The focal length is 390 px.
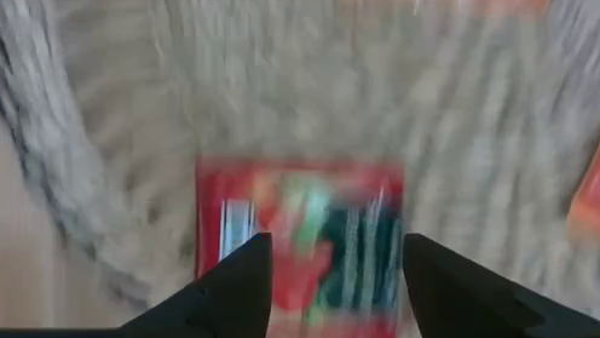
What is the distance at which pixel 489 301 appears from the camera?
67 mm

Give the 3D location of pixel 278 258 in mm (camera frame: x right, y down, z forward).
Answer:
(-7, 32, 139)

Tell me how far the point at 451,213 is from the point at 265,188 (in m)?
0.07

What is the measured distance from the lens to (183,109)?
5.83 inches

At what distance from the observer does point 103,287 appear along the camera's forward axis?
148 millimetres

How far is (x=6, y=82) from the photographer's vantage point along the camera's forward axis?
5.85 inches

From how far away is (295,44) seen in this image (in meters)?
0.15

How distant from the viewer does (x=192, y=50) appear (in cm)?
14.8

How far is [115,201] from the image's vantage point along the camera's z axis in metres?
0.15

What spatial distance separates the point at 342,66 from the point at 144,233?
9.6 cm

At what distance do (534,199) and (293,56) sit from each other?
104 mm

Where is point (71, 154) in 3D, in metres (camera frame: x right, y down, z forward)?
(-0.085, -0.005, 0.148)

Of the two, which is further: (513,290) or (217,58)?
(217,58)

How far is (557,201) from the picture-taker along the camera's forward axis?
144 millimetres

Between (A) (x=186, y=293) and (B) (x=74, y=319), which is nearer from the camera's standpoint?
(A) (x=186, y=293)

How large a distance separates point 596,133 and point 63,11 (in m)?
0.20

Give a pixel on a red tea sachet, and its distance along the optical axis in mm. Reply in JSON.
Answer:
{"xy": [300, 250], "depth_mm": 139}

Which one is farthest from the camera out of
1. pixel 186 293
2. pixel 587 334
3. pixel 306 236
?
pixel 306 236
